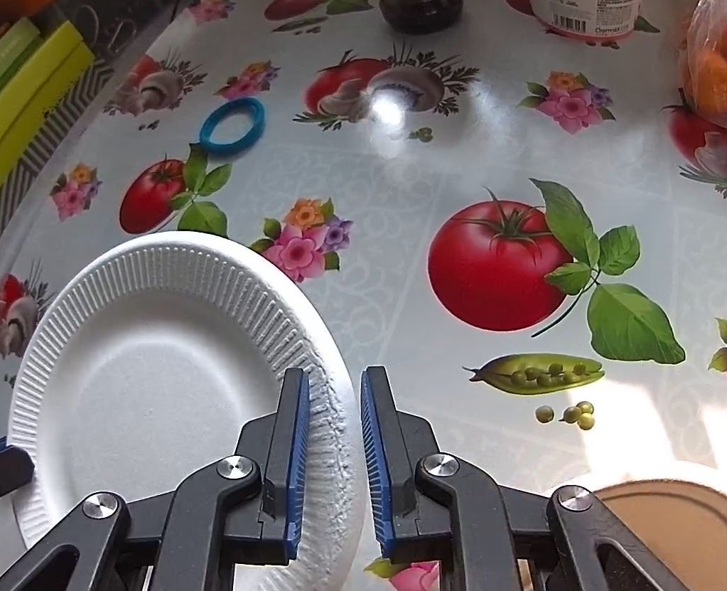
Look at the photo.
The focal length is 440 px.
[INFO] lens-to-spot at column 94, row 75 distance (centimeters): 42
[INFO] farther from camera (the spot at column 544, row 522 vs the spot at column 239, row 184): spot at column 239, row 184
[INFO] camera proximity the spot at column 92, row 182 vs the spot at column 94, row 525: spot at column 94, row 525
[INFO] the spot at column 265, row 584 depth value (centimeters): 11
